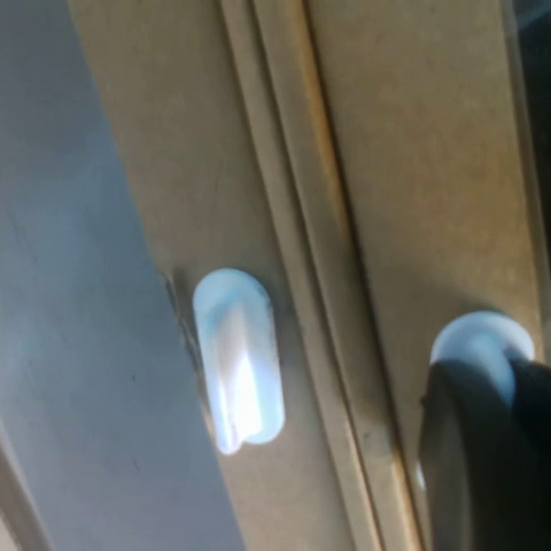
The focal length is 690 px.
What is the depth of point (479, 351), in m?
0.106
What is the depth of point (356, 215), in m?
0.111
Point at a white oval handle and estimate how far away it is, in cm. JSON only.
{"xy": [238, 359], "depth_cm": 12.6}
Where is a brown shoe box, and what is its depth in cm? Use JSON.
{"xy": [177, 138], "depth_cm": 11.8}
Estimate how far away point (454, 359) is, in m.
0.108
